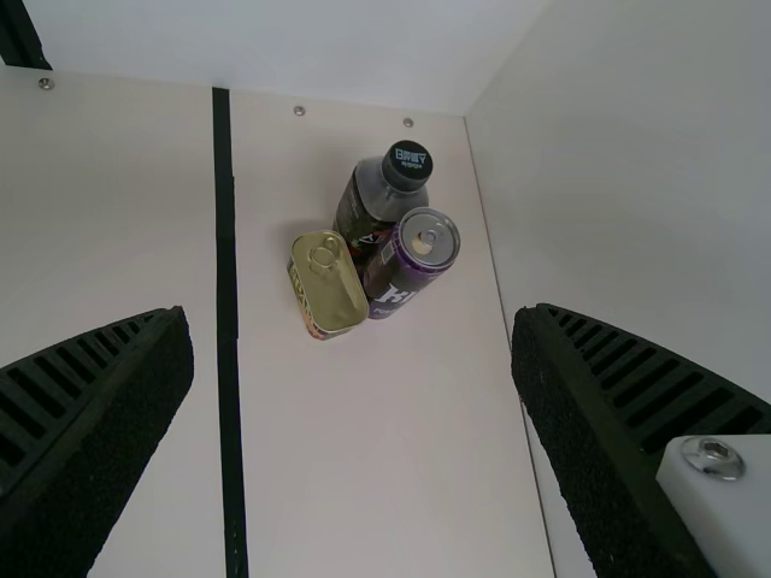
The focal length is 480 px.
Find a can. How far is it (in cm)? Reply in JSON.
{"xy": [422, 249], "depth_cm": 38.0}
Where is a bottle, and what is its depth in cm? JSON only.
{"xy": [387, 186], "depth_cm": 40.0}
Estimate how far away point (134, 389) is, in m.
0.082
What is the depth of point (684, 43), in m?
0.348
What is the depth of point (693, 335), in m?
0.348
